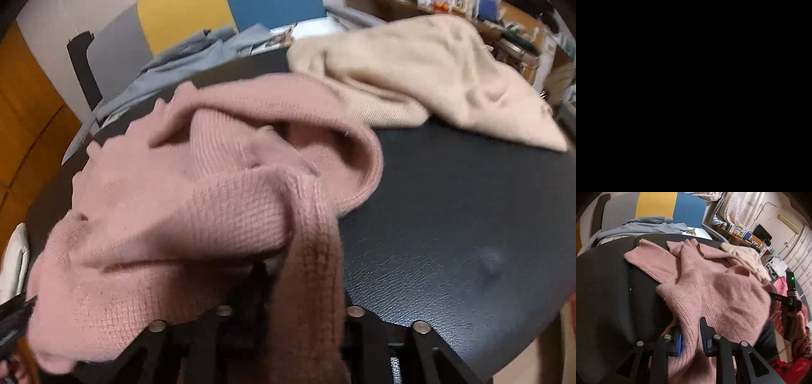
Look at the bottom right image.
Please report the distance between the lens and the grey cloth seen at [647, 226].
0.504 meters
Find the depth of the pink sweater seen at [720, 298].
0.166 meters
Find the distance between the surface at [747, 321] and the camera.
0.123 meters
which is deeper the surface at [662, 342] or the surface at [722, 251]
The surface at [722, 251]
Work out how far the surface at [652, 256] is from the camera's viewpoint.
0.214 meters
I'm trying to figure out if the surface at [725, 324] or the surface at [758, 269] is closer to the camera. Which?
The surface at [725, 324]
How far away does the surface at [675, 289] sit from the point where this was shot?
0.120 meters
